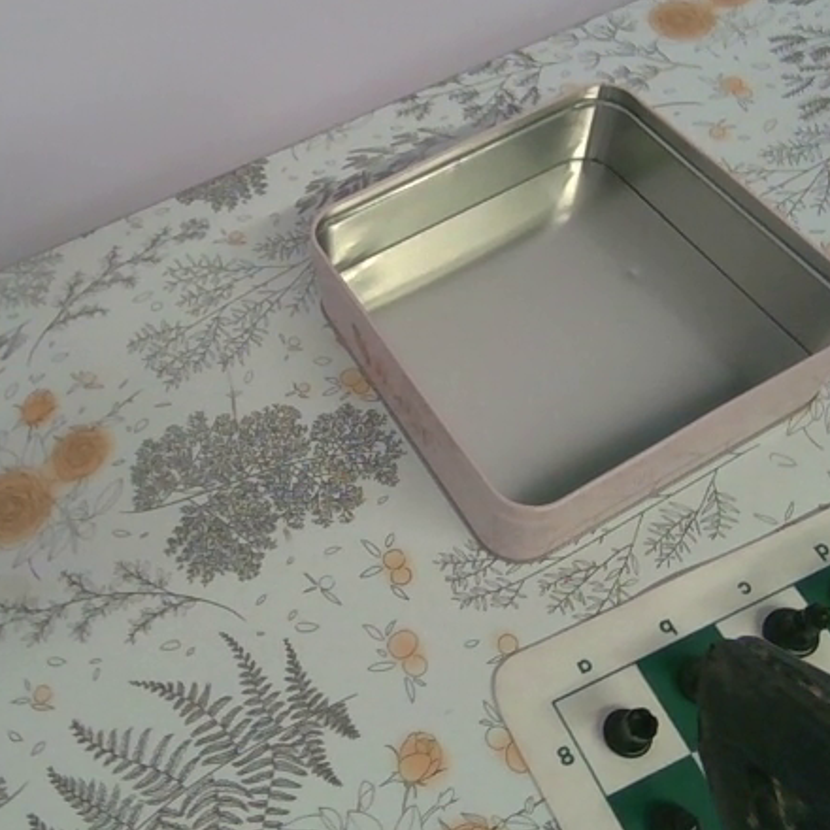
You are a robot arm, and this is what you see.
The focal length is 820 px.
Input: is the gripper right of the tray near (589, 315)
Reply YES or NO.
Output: NO.
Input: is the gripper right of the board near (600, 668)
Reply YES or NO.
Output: NO.
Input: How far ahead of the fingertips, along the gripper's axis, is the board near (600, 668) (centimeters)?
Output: 17.7 cm.
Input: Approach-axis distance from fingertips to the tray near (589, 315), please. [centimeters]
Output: 31.9 cm.
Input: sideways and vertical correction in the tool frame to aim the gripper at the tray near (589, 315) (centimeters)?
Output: Right by 14.2 cm, then down by 6.6 cm.
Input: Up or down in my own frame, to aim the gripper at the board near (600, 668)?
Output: Down.
